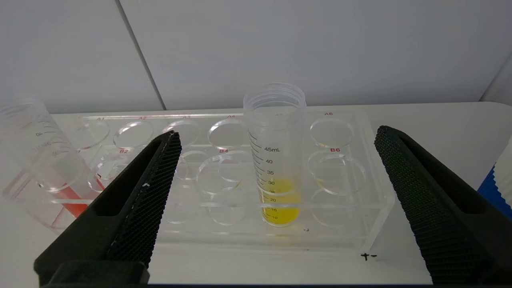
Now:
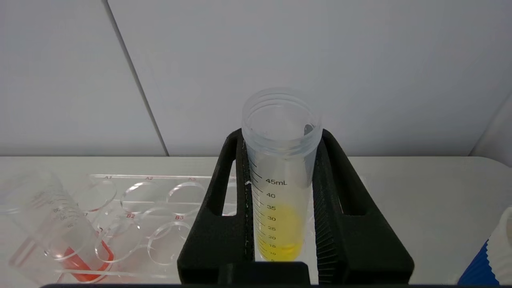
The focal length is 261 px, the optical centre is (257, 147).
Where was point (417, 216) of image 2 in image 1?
hidden
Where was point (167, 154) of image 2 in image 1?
[164, 108]
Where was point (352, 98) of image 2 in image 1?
[356, 38]
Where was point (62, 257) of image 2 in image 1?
[55, 189]
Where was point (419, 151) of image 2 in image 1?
[425, 98]
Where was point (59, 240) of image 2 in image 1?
[51, 172]
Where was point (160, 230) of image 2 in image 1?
hidden
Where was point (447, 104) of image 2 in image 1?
[459, 42]
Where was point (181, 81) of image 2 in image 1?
[174, 23]
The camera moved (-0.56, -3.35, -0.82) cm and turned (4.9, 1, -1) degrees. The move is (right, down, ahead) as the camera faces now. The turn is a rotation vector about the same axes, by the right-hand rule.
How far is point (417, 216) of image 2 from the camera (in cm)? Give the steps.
Same point in image 1: hidden, so can't triangulate
Estimated depth ≈ 25.5 cm
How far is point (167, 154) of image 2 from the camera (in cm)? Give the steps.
Same point in image 1: (164, 108)
Lens distortion: small
With the camera's turn undone = (164, 108) rotated by (-4.9, -1, 1) degrees = (160, 129)
Shift in y = 129 − 154 = -25 px
Pixels from centre = 129 − 147 = -18 px
Depth = (focal length × move down − pixels from centre × move ahead) / shift = (261 × (-3.35) − (-18) × (-0.82)) / (-25) = (-874.35 − 14.76) / (-25) = -889.11 / (-25) = 35.6 cm
